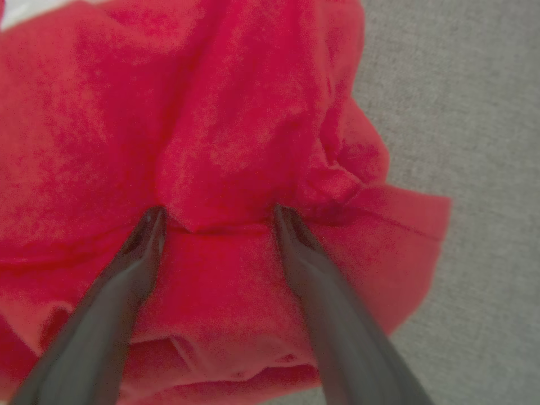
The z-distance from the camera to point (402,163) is 13.7 cm.
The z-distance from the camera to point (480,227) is 13.6 cm.
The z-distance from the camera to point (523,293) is 13.4 cm.
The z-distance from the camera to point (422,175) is 13.7 cm.
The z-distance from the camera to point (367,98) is 14.1 cm.
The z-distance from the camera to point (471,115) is 14.1 cm.
